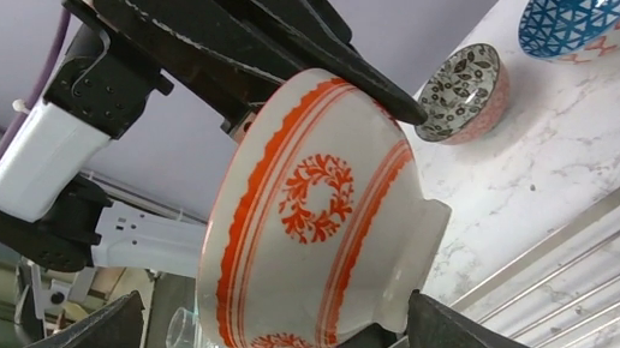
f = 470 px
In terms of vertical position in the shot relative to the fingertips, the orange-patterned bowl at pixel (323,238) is further up.
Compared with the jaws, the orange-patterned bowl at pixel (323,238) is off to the right.
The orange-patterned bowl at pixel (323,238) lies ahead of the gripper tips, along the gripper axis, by 0.007 m.
